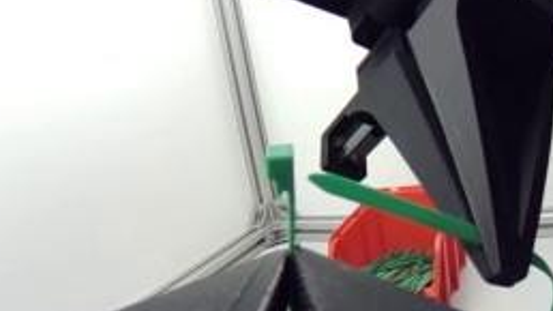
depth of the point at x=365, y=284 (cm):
8
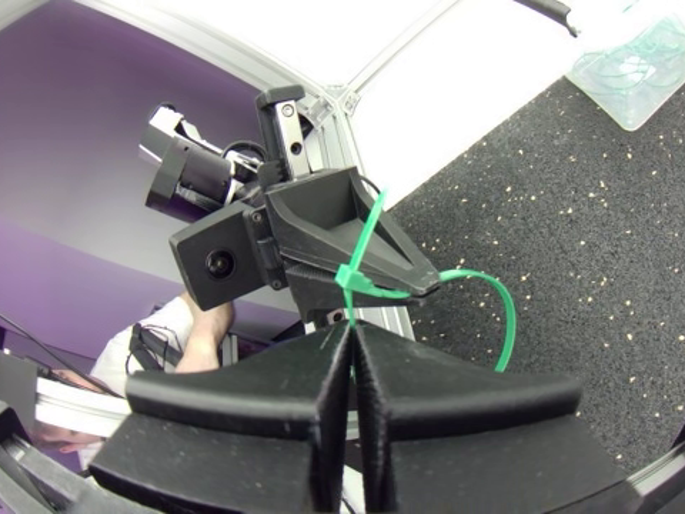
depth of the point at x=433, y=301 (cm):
40
